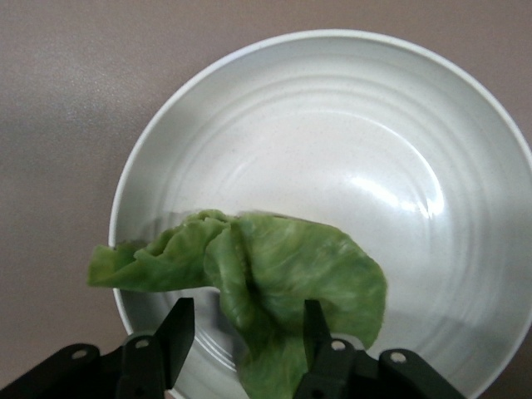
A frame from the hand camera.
Prompt: Relative to the gripper, how far over to the left or right is the lettuce at pixel (x=274, y=273)? In m, please.
Response: 0.013 meters right

Prompt: in my own camera frame should I move up or down so I'm pointing straight at the lettuce at pixel (x=274, y=273)
A: up B: down
Response: A

